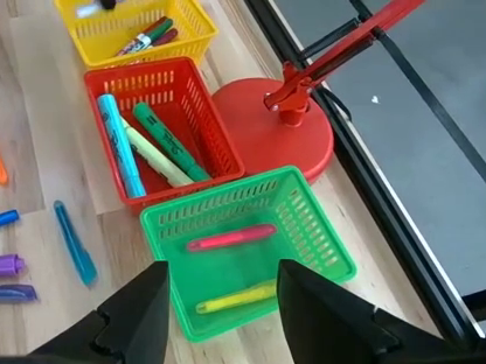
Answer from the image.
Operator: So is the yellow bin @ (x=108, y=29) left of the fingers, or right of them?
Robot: Easy: left.
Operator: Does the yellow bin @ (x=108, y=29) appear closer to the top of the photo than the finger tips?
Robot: Yes.
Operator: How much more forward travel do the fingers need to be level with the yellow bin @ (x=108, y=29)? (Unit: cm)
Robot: Something like 41.6 centimeters.
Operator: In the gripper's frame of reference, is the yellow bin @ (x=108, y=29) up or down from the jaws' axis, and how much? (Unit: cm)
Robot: Move the gripper 10.1 centimeters up.
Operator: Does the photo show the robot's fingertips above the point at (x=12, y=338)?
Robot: Yes.
